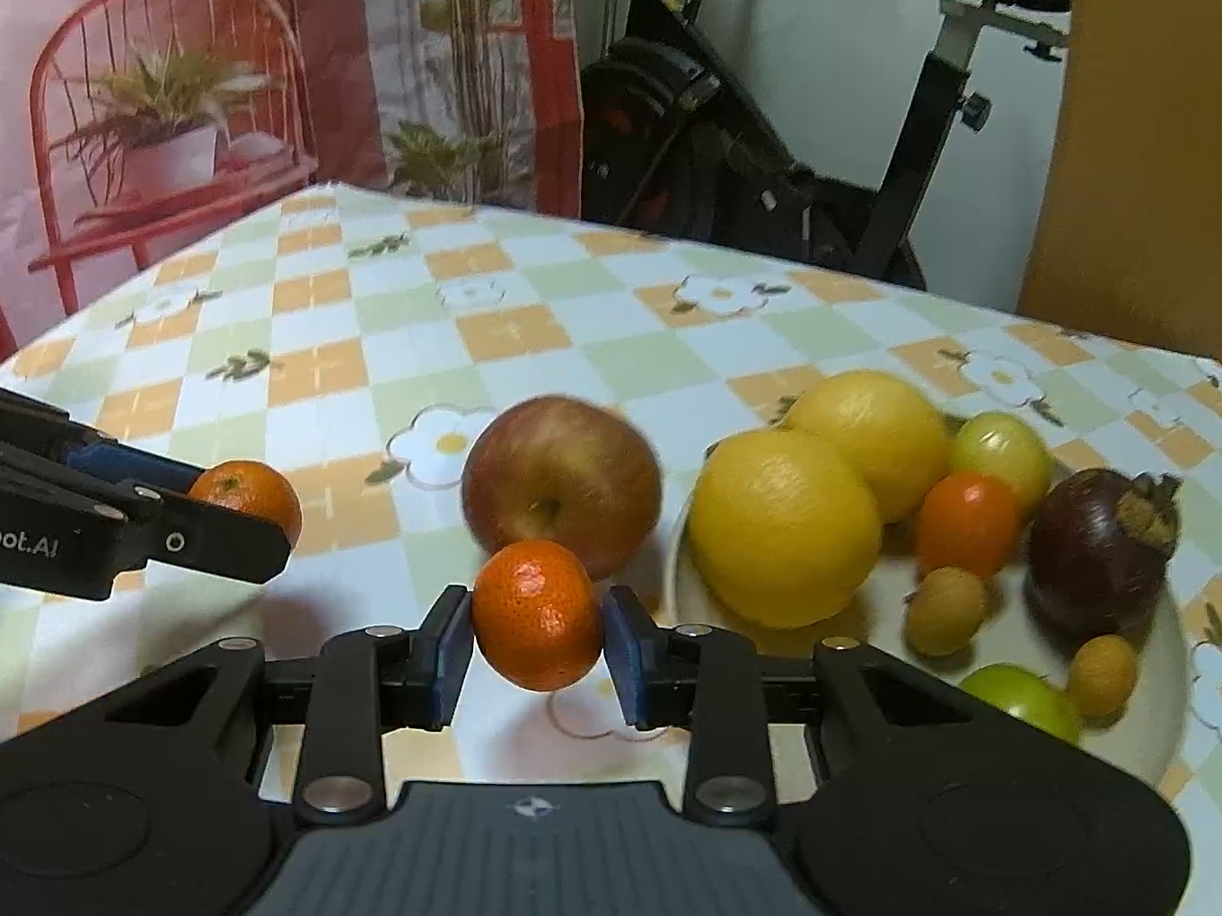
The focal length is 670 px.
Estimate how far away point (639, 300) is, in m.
0.392
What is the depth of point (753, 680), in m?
0.080
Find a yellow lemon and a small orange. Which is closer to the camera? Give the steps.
Yellow lemon: at (785, 527), depth ~ 17.5 cm
Small orange: at (535, 612), depth ~ 13.0 cm
Compare the depths: 13.0 < 17.5
Closer: small orange
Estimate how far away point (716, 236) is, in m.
1.157
